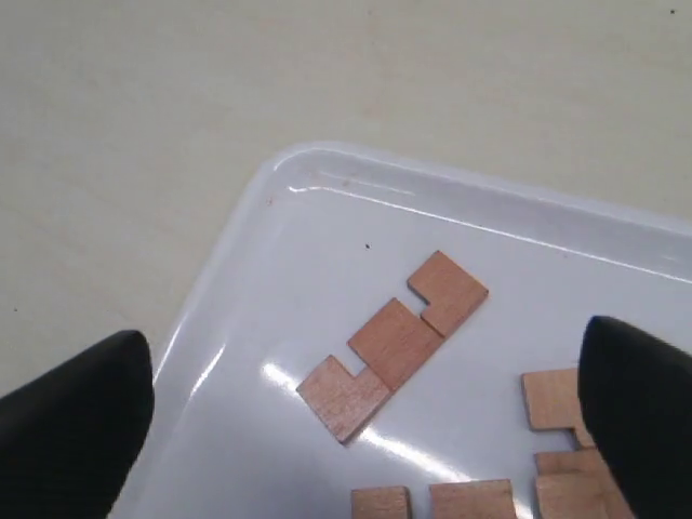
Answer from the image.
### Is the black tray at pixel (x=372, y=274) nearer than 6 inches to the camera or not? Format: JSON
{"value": null}

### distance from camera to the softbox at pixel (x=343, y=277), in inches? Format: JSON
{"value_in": null}

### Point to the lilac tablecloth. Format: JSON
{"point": null}

